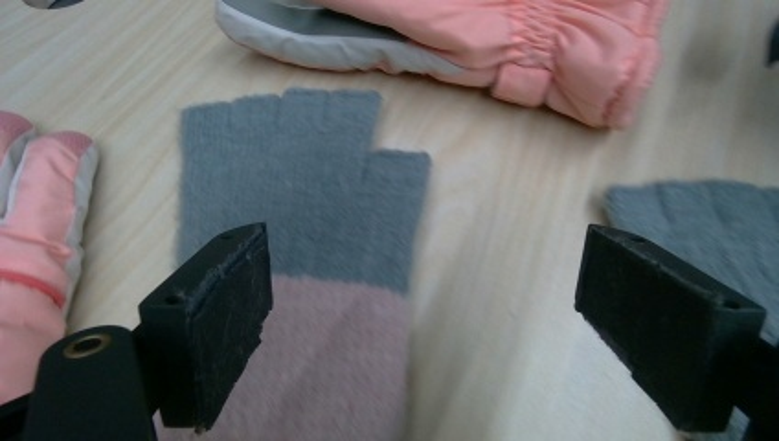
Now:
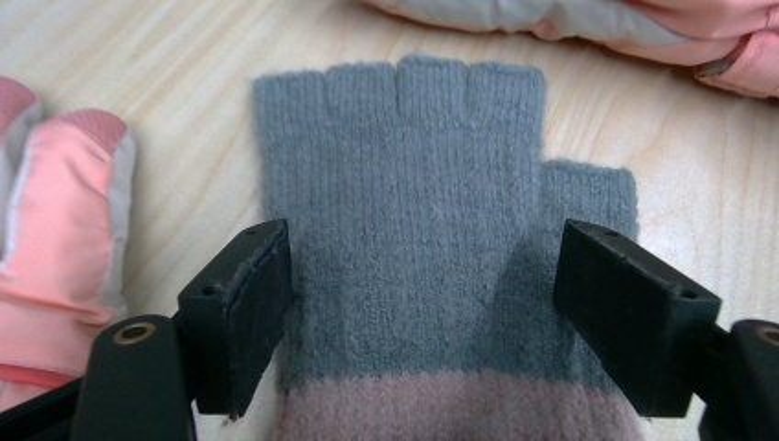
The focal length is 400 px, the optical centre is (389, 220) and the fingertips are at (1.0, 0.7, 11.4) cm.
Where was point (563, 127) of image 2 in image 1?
[397, 132]
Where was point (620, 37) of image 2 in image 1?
[428, 70]
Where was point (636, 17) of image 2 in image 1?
[431, 56]
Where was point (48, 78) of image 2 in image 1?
[42, 113]
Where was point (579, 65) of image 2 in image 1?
[415, 90]
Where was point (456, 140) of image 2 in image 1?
[312, 141]
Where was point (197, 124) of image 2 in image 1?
[143, 140]
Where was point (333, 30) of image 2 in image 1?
[244, 75]
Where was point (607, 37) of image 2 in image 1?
[421, 70]
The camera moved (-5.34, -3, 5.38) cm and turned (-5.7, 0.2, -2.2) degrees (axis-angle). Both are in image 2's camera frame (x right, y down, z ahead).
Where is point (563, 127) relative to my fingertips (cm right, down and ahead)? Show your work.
In image 1: (397, 132)
Lens distortion: small
Without the rotation = (397, 132) rotated by (5.7, -0.2, 2.2) degrees = (400, 90)
Disparity in x = 400 - 563 = -163 px
Pixels from centre = 400 - 389 = 11 px
Depth = (focal length * move right - pixels from centre * move ahead) / disparity = (400 * (-5.34) - 11 * 5.38) / (-163) = (-2136 - 59.18) / (-163) = -2195.18 / (-163) = 13.5 cm
Right of the camera = (x - centre x) * depth / focal length = (563 - 389) * 13.5 / 400 = 5.9 cm
Down from the camera = (y - centre y) * depth / focal length = (127 - 220) * 13.5 / 400 = -3.1 cm
Offset = (right, down, depth) - fingertips = (5.9, -3.1, 13.5) - (1.0, 0.7, 11.4) = (4.9, -3.8, 2.1) cm
Would closing now pinch that exact spot? no
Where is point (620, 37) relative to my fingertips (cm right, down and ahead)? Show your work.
In image 1: (428, 70)
Lens distortion: small
Without the rotation = (428, 70) rotated by (5.7, -0.2, 2.2) degrees = (435, 24)
Disparity in x = 435 - 620 = -185 px
Pixels from centre = 435 - 389 = 46 px
Depth = (focal length * move right - pixels from centre * move ahead) / disparity = (400 * (-5.34) - 46 * 5.38) / (-185) = (-2136 - 247.48) / (-185) = -2383.48 / (-185) = 12.9 cm
Right of the camera = (x - centre x) * depth / focal length = (620 - 389) * 12.9 / 400 = 7.4 cm
Down from the camera = (y - centre y) * depth / focal length = (37 - 220) * 12.9 / 400 = -5.9 cm
Offset = (right, down, depth) - fingertips = (7.4, -5.9, 12.9) - (1.0, 0.7, 11.4) = (6.4, -6.6, 1.5) cm
Would closing now pinch that exact spot? no
